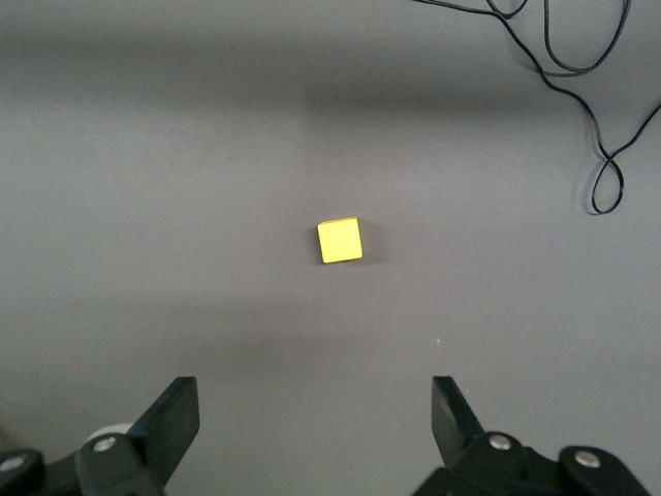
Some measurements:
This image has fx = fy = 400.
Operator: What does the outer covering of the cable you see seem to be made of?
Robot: Plastic or rubber
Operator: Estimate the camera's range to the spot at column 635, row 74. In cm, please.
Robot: 50.9 centimeters
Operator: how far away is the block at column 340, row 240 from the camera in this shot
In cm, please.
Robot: 50.4 centimeters
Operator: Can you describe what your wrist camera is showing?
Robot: A small yellow block sits on a plain grey surface, with a looping black cable at the upper right and two black gripper fingers at the bottom edge.
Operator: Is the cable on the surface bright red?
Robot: No, the cable is black.
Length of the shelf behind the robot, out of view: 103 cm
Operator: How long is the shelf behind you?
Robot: 103 cm
